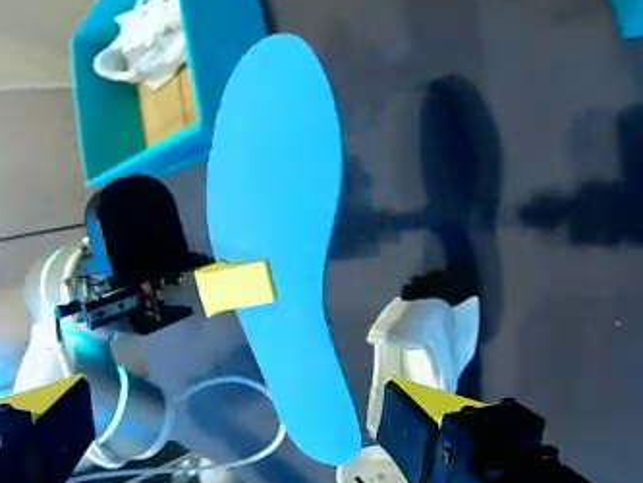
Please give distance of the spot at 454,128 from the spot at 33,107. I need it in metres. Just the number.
1.742
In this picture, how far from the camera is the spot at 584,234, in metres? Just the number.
0.321
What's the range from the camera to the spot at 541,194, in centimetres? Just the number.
34.1
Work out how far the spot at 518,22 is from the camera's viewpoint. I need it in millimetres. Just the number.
313
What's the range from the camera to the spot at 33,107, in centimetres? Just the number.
136.4
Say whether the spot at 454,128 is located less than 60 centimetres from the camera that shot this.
yes
